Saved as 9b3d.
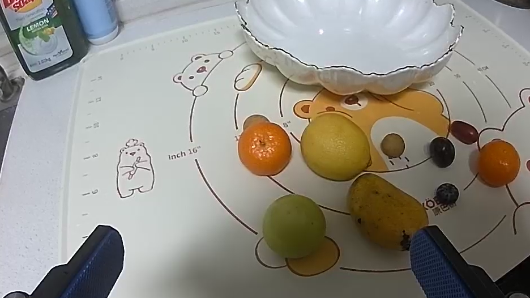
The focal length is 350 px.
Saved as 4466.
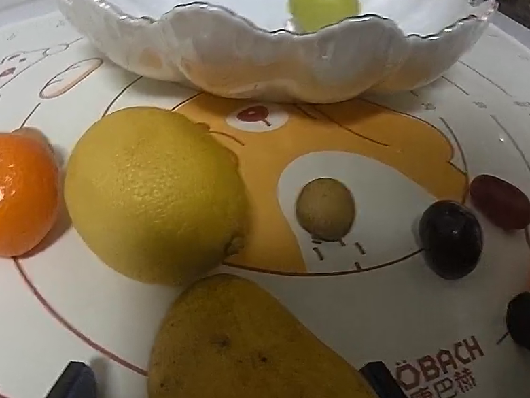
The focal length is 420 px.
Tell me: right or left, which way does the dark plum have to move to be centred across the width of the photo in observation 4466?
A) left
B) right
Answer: A
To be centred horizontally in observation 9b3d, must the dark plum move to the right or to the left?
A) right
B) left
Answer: B
